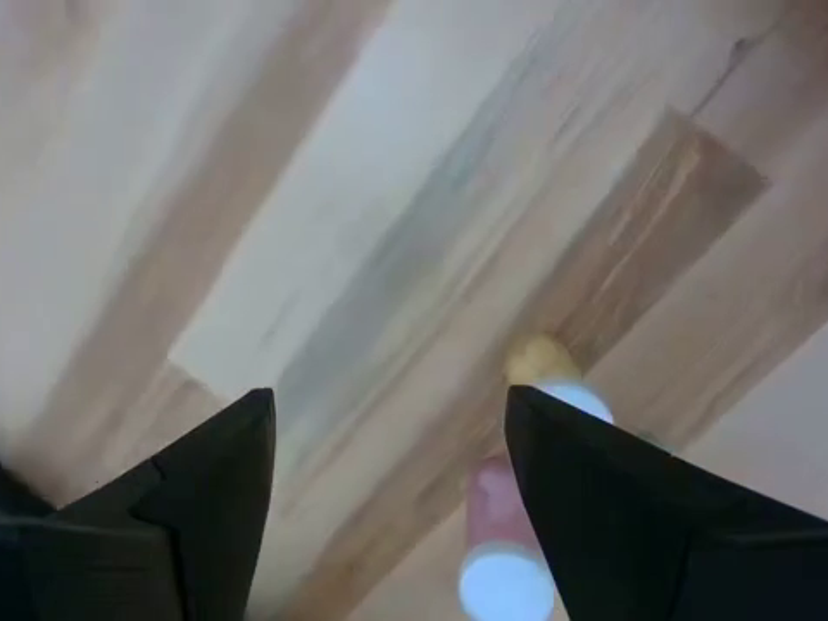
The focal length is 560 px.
Query: From the camera, how far is the yellowish bottle at (539, 361)? [cm] Answer in a sentence.
Result: It's roughly 19.1 cm from the lens.
Query: which direction should the robot hand go, and how much, to face the pink bottle at (497, 539) straight on
[cm] Tell me briefly.
Result: About 3.7 cm to the right and 6.3 cm down.
Query: need to line the fingers up with the yellowish bottle at (539, 361), which way, left or right? Tell me briefly.
Result: right
Query: After going 2 cm forward, am I still short of the pink bottle at (497, 539)? Return a boolean.
Result: true
